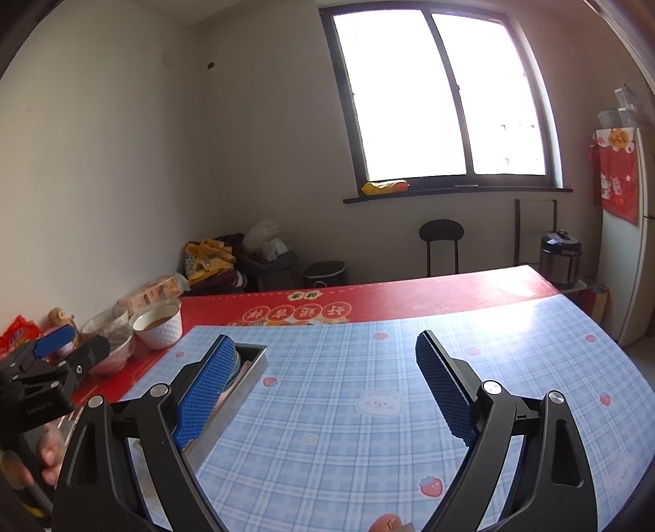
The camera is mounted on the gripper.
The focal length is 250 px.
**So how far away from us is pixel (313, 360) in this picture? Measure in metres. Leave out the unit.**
0.437

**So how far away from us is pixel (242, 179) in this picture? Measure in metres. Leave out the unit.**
1.400

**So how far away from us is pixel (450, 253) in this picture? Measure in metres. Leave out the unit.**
1.274

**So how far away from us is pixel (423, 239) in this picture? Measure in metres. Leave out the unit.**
1.261

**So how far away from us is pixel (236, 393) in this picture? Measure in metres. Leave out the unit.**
0.331

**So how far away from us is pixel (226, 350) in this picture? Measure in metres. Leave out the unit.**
0.102

